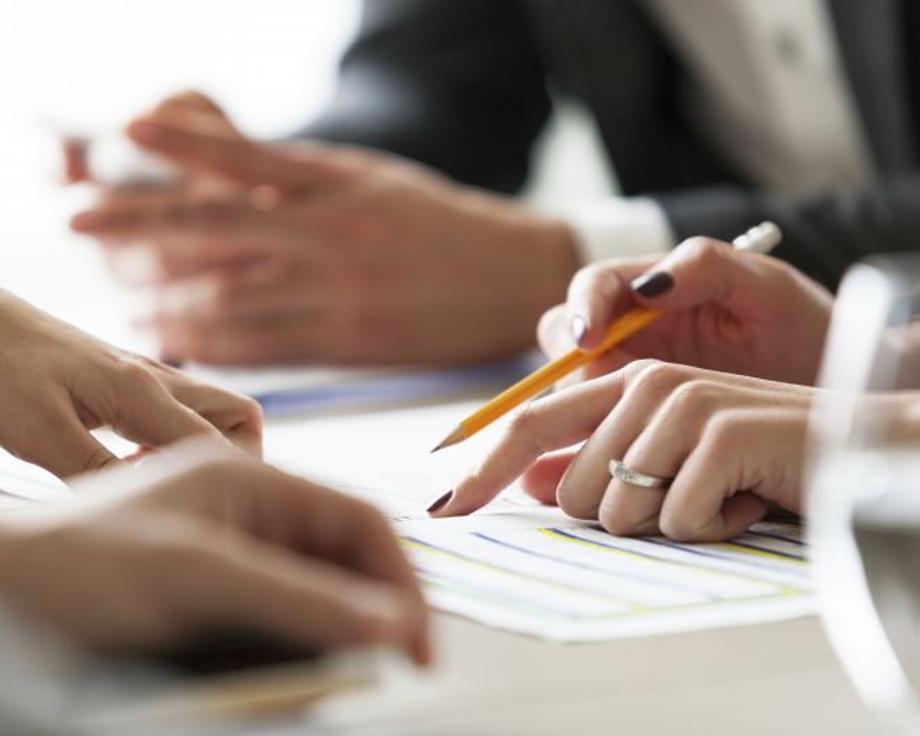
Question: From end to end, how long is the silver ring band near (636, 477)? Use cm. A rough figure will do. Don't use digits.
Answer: Two centimetres

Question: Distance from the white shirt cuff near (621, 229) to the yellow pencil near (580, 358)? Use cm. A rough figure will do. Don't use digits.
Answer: Twenty-eight centimetres

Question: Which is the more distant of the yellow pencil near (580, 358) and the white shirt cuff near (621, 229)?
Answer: The white shirt cuff

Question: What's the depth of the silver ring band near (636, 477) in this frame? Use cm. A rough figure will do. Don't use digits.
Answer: Sixty-five centimetres

